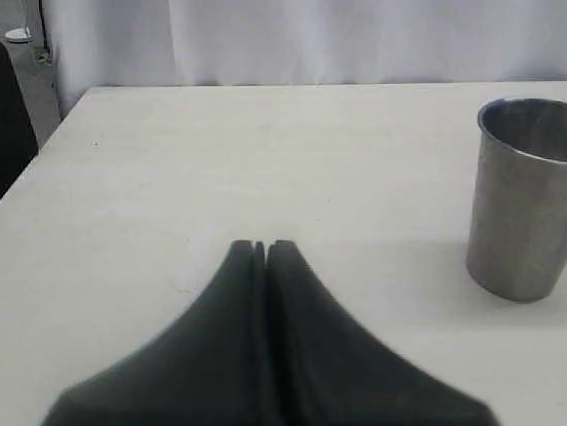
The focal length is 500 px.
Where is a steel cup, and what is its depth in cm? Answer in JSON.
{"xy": [529, 200], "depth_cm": 30.4}
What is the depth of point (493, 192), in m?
0.317
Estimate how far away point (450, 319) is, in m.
0.336
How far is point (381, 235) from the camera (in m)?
0.409
